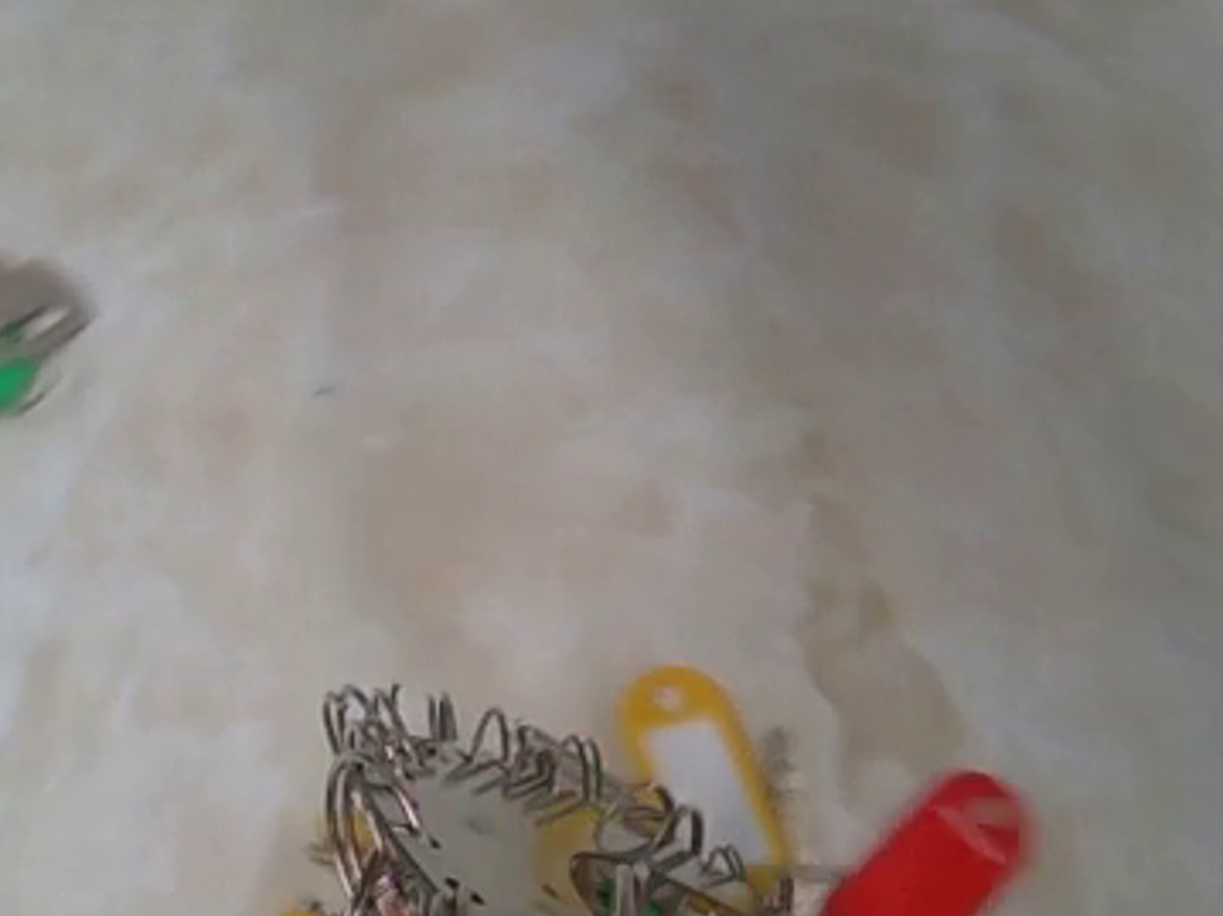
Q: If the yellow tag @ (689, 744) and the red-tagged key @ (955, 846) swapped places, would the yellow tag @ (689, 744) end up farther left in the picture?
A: no
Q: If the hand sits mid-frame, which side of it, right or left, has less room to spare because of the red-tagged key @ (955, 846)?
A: right
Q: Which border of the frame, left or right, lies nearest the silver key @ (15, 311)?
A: left
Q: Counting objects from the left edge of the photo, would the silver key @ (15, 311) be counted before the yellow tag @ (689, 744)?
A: yes
